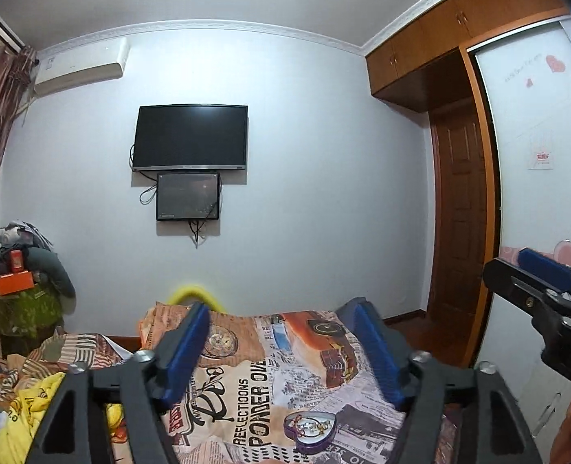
can see the glossy black television	1.
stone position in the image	Stone not visible.
